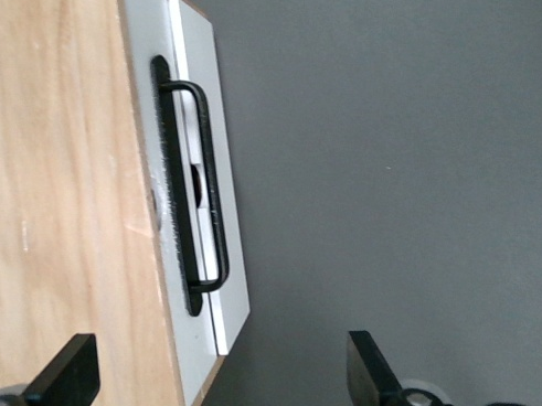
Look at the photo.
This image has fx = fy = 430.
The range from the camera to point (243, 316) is 471 mm.
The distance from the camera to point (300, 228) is 486 mm.
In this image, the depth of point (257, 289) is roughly 506 mm.
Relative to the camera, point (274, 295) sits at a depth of 504 mm.
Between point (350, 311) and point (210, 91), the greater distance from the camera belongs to point (350, 311).
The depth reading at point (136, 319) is 298 mm.
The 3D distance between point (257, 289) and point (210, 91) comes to 234 mm.
